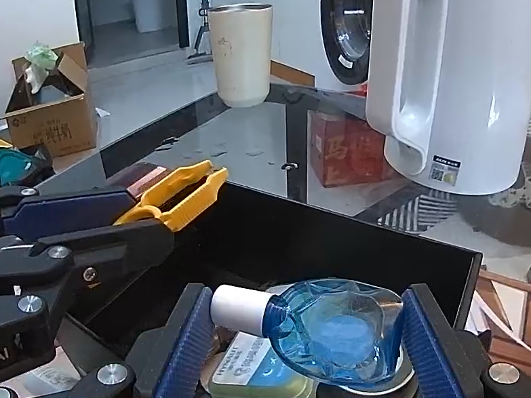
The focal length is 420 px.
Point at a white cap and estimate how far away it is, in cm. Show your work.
Position in the image: (237, 307)
Endpoints: (234, 330), (244, 288)
Size in pixels = √((244 - 234)² + (330 - 288)²) = 43 px
Physical size ≈ 1.2 cm
Distance from the camera = focal length · physical size / size in pixels = 420 · 1.2 / 43 = 11.7 cm
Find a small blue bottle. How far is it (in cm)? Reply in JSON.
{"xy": [338, 331], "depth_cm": 10.3}
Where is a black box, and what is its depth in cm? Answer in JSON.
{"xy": [255, 240], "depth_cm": 23.5}
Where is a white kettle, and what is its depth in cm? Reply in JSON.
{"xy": [458, 7], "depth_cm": 28.9}
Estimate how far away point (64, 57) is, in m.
1.368
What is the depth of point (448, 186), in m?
0.361
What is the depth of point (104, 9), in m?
3.737
